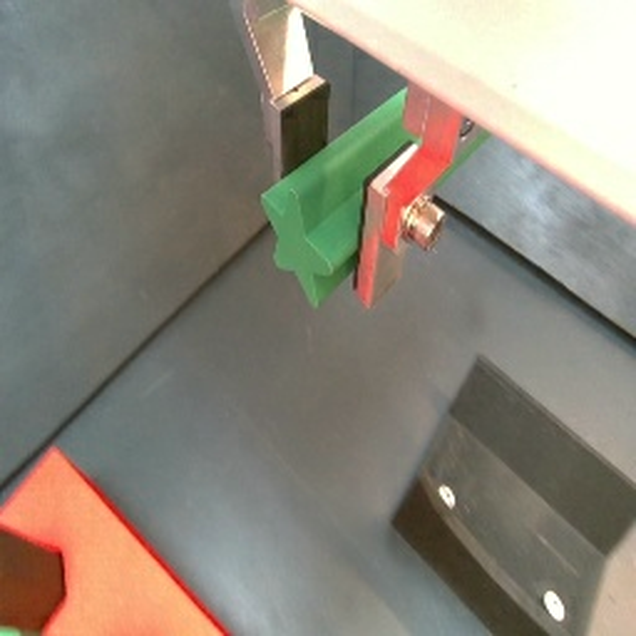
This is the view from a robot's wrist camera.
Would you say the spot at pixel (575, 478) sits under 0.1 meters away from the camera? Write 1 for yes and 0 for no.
0
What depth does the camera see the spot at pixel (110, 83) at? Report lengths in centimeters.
28.6 centimeters from the camera.
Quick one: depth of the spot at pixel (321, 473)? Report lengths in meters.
It's about 0.278 meters away.
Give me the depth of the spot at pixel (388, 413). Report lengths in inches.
The depth is 11.7 inches.
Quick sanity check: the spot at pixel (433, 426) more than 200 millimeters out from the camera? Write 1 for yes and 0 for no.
1
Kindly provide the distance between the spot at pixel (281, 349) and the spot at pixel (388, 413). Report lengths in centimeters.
That's roughly 9.3 centimeters.
